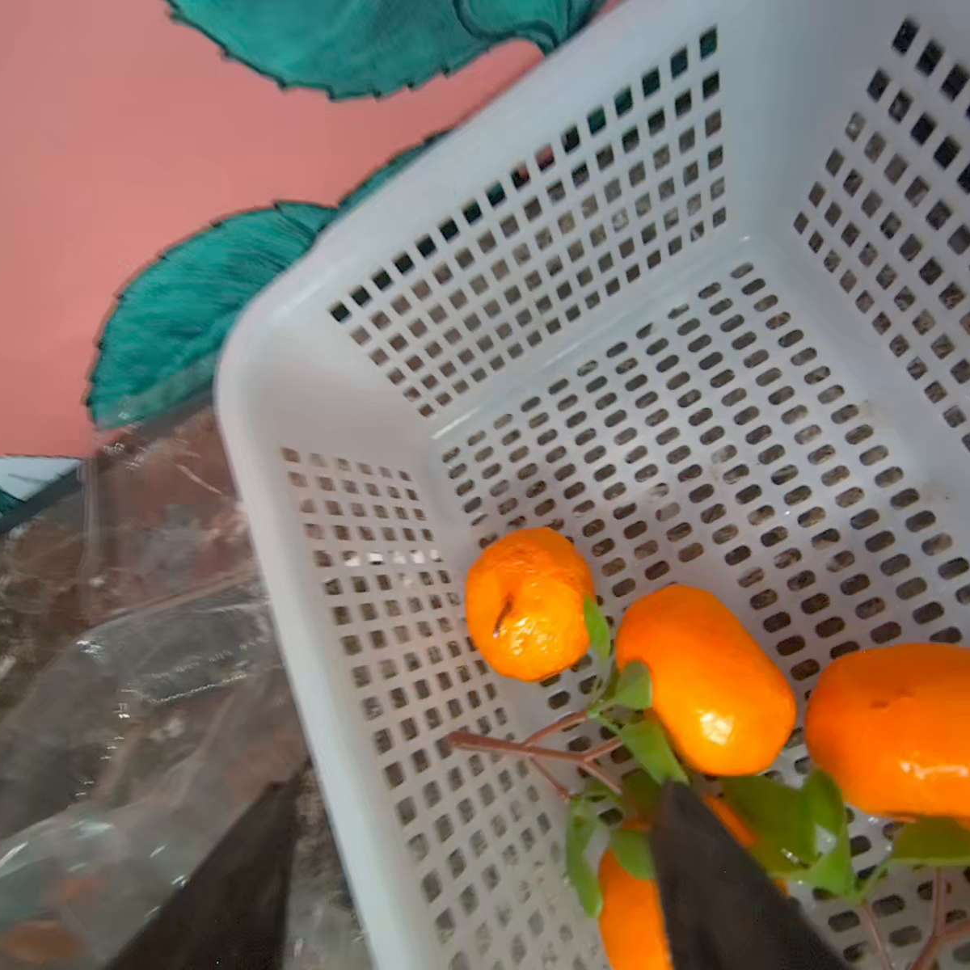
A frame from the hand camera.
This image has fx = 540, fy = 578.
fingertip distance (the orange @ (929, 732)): 0.138 metres.
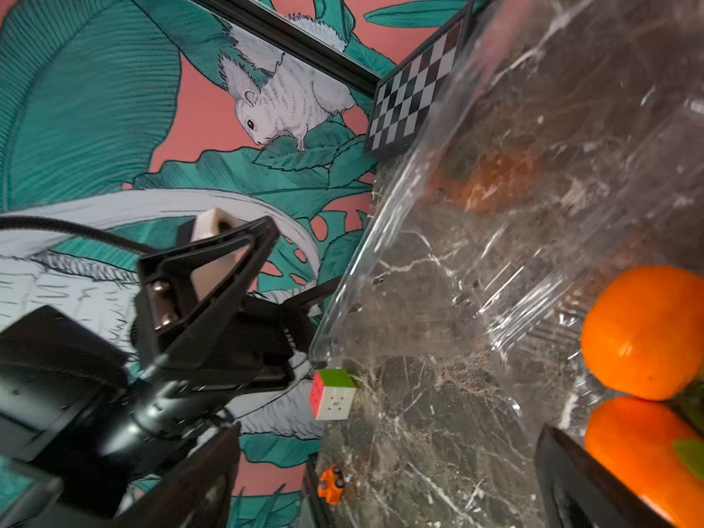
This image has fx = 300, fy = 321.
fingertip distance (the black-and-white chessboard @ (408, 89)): 0.447 metres.
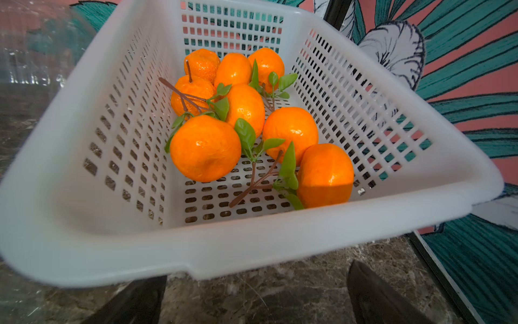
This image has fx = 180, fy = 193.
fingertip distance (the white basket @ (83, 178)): 0.092 metres.
